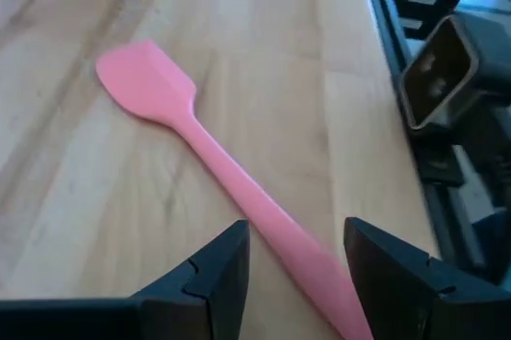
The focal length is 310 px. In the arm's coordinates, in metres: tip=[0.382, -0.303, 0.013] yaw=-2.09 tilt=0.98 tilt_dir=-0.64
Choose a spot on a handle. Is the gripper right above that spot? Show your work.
Handle: pixel (273, 225)
Going straight down, the gripper lands at: (283, 248)
Offset right in the picture ≈ -0.005 m
Offset up in the picture ≈ 0.010 m
Picture right, in the arm's axes = (cos(yaw), sin(yaw)) = (cos(-2.09), sin(-2.09)) = (-0.496, -0.868)
Picture up, in the arm's axes = (-sin(yaw), cos(yaw)) = (0.868, -0.496)
Move = offset right * picture right + offset up * picture up = -0.005 * (-0.496, -0.868) + 0.010 * (0.868, -0.496) = (0.011, -0.001) m
Goal = tip + move = (0.382, -0.303) + (0.011, -0.001) = (0.393, -0.304) m
Distance to move = sqrt(0.011^2 + (-0.001)^2) = 0.011 m
Lined up (within 0.02 m)? 0.011 < 0.02, so yes
